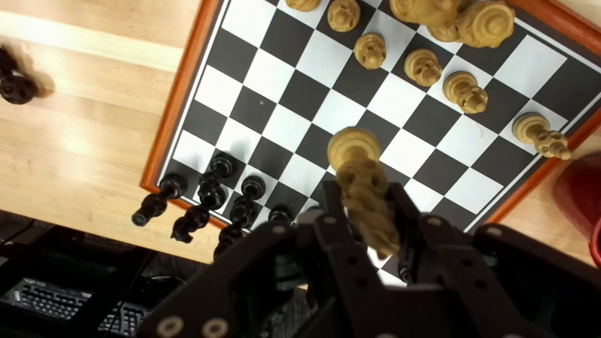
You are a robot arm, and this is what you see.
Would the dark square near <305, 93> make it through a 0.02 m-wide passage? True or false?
false

